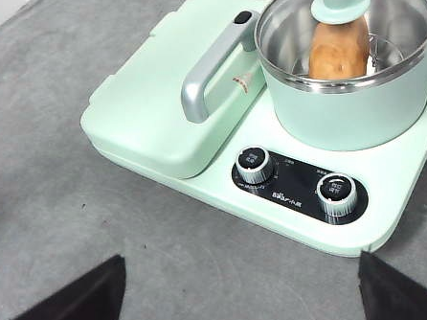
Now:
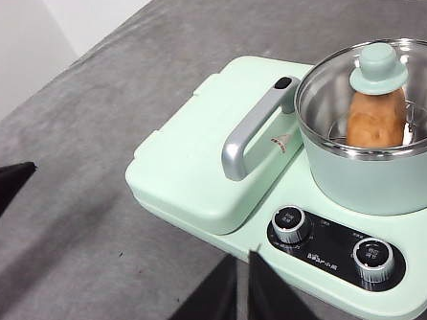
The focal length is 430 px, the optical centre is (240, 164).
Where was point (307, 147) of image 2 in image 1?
[270, 84]
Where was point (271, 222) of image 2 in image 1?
[235, 164]
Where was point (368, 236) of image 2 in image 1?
[331, 172]
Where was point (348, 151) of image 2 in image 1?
[311, 85]
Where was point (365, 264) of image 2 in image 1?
[328, 199]
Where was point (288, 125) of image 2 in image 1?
[250, 64]
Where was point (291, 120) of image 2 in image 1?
[253, 57]
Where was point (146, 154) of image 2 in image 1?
[102, 100]
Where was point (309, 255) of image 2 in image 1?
[274, 194]
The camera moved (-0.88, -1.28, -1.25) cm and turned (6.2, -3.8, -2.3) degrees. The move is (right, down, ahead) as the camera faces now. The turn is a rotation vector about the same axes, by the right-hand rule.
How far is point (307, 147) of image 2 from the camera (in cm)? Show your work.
Match in image 1: (270, 84)
Lens distortion: small
Corrected for the turn = (270, 84) rotated by (-6.2, 3.8, 2.3) degrees = (300, 133)
Disparity in y = 133 - 147 = -14 px
Pixels from centre = 133 - 164 = -31 px
Depth = (focal length × move down - pixels from centre × move ahead) / disparity = (430 × (-1.28) - (-31) × (-1.25)) / (-14) = (-550.4 - 38.75) / (-14) = -589.15 / (-14) = 42.1 cm
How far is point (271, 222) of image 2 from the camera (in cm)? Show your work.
Match in image 1: (235, 164)
Lens distortion: small
Corrected for the turn = (235, 164) rotated by (-6.2, 3.8, 2.3) degrees = (263, 211)
Disparity in y = 211 - 222 = -11 px
Pixels from centre = 211 - 164 = 47 px
Depth = (focal length × move down - pixels from centre × move ahead) / disparity = (430 × (-1.28) - 47 × (-1.25)) / (-11) = (-550.4 - (-58.75)) / (-11) = -491.65 / (-11) = 44.7 cm
